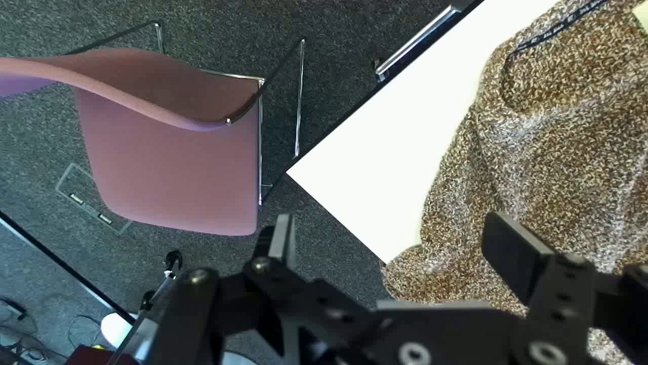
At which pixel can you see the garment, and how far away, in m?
(552, 162), 0.399 m

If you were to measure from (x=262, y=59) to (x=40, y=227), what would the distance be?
144.6 centimetres

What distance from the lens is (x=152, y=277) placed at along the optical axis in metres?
1.775

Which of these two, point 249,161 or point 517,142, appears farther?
point 249,161

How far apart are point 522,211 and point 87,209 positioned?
69.08 inches

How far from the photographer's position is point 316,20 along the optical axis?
1.053 metres

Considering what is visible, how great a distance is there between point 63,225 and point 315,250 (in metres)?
1.221

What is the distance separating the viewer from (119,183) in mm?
895

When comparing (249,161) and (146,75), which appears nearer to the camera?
(146,75)

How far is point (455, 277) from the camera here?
1.554 feet

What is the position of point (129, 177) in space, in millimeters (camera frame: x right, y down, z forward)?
(-481, -12, 880)

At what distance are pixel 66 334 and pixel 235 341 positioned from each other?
1.110 metres

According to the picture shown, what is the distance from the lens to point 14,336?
2248 mm

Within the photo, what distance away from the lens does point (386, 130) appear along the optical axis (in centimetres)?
42.2

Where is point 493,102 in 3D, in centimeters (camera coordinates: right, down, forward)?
(17.3, -7.9, 34.3)

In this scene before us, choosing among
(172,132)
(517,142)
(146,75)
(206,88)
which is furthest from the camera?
(172,132)

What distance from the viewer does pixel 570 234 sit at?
1.374 feet

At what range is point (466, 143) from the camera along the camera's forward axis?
0.392 meters
